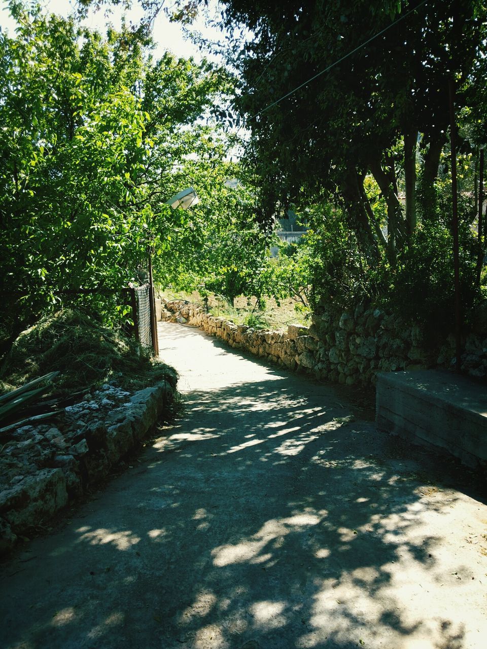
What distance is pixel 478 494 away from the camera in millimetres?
3674

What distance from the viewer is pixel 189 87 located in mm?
14500

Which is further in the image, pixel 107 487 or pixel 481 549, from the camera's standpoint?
pixel 107 487

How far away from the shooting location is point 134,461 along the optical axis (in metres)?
4.68

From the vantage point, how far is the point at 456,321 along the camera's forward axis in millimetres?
4957

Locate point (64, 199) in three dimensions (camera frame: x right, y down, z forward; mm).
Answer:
(-2372, -1666, 6023)

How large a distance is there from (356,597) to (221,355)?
11671 mm

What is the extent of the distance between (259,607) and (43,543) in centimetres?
160

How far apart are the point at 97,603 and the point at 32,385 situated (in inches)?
112

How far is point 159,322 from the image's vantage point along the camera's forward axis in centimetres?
2434

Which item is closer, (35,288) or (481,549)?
(481,549)

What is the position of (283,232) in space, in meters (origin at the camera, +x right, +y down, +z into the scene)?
(3.40, -7.81, 38.75)

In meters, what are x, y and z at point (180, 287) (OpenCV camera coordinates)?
(-2.29, -1.33, 16.47)

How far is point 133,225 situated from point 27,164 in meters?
1.57

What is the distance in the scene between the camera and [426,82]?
6328mm

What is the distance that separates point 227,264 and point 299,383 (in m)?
9.69

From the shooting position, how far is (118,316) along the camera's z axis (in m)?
7.25

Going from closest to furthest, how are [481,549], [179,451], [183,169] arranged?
[481,549]
[179,451]
[183,169]

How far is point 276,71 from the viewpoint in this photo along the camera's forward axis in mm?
6891

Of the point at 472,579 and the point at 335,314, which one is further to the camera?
the point at 335,314

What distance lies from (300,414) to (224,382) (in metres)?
3.56

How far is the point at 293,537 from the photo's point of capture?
3104 mm

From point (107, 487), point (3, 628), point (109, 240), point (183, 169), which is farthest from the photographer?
point (183, 169)
